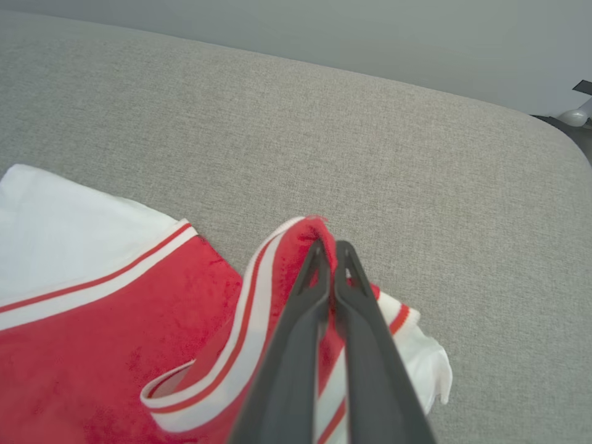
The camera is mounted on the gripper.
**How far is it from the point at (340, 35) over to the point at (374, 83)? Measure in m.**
about 0.20 metres

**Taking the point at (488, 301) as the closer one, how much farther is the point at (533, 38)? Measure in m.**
about 0.15 metres

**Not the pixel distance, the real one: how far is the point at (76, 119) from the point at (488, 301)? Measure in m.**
about 0.36 metres

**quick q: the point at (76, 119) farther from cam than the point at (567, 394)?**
yes

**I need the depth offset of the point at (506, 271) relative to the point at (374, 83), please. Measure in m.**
about -0.07 metres

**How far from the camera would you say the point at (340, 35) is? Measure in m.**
about 0.45 metres

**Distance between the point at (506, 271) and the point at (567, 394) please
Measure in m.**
about 0.09 metres

